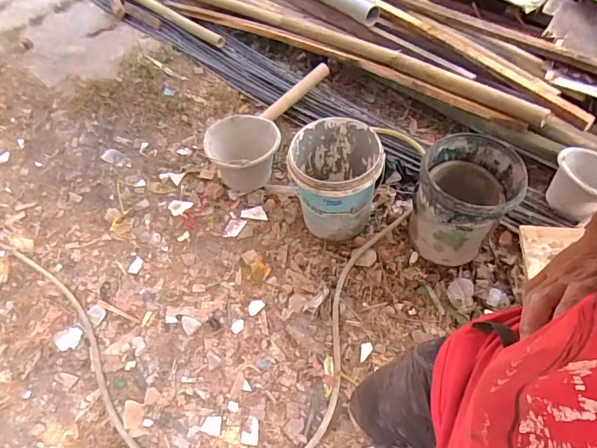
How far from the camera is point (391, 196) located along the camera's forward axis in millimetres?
1705

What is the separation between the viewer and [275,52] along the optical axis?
2175 millimetres

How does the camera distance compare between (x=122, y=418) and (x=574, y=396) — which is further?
(x=122, y=418)

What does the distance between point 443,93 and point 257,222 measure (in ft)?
3.029

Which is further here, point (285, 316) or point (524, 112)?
point (524, 112)

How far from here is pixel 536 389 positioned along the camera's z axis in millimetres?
307

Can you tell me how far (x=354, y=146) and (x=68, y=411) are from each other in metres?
1.255

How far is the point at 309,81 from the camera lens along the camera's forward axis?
1.931 metres

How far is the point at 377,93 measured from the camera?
6.694 feet

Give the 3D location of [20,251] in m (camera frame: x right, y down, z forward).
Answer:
(-1.054, 0.103, 1.663)

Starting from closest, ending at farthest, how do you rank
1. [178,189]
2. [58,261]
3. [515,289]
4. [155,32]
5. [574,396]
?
[574,396] < [515,289] < [58,261] < [178,189] < [155,32]

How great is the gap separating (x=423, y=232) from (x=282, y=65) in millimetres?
1137

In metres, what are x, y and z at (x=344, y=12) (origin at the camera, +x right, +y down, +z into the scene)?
(0.211, -0.974, 2.023)

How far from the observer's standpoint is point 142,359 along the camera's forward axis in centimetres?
141.7

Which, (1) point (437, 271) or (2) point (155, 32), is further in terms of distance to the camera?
(2) point (155, 32)

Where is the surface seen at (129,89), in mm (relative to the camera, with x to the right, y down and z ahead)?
(-800, -636, 2081)

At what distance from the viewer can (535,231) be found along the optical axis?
114.7 cm

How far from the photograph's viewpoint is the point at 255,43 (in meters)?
2.216

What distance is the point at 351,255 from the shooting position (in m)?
1.560

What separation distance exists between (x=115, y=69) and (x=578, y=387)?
235.3 centimetres

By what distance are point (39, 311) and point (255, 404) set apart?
82.3 cm

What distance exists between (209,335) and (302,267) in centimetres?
39.1

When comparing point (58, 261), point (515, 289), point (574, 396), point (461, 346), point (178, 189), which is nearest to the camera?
point (574, 396)
